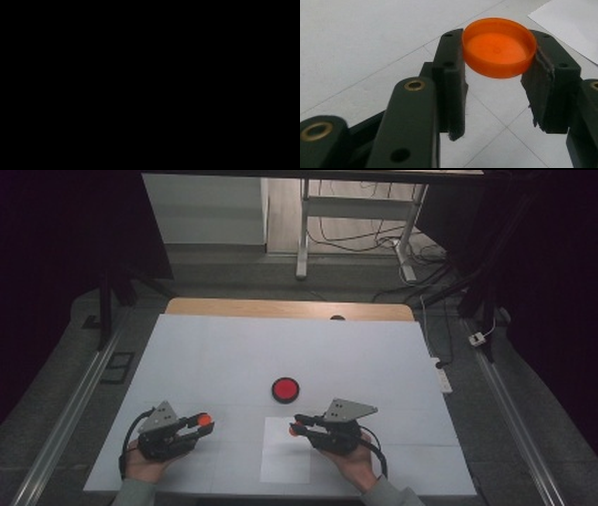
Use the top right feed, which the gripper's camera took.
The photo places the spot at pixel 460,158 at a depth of 15 cm.
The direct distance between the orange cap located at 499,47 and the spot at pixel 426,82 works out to 4 cm.
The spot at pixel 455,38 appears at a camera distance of 10 cm.
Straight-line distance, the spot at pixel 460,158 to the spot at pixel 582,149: 9 cm.
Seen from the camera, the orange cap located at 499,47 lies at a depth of 10 cm.
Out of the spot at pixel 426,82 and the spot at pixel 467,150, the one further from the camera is the spot at pixel 467,150.
